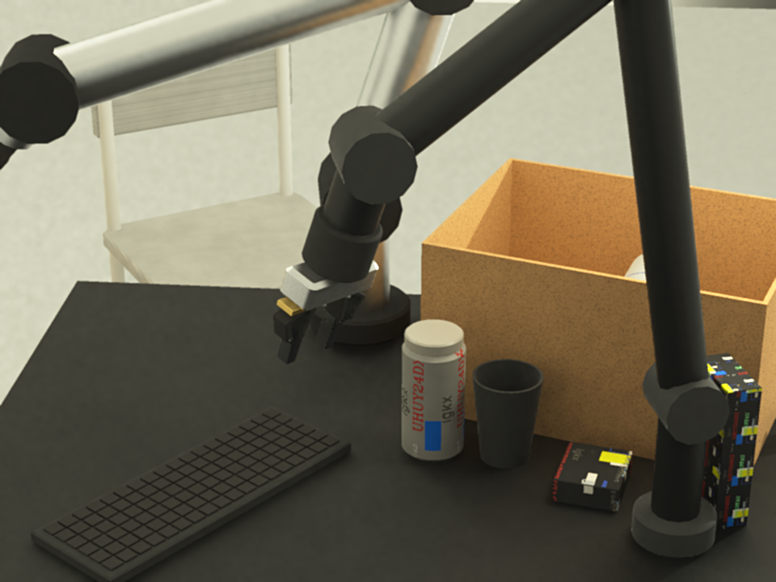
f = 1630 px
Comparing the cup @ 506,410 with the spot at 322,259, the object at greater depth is the cup @ 506,410.
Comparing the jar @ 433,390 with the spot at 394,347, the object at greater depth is the spot at 394,347.
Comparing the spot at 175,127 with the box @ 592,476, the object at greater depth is the spot at 175,127.
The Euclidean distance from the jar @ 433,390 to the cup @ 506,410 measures 0.3ft.
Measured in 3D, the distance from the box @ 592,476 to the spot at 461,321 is 0.8ft.
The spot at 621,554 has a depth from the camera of 5.6ft.
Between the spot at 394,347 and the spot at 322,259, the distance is 2.2ft.
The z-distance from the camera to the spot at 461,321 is 6.2ft.
